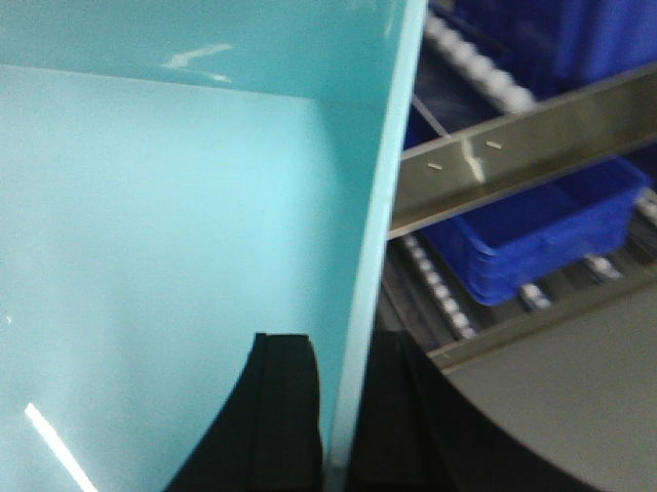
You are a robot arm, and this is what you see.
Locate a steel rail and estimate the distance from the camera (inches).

[513, 164], 17.7in

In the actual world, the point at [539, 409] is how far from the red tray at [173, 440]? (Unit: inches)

There isn't a red tray in this view.

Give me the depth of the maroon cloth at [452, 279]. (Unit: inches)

I can't answer that: there isn't a maroon cloth in the photo.

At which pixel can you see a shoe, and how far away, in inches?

No shoe in view, so I can't say.

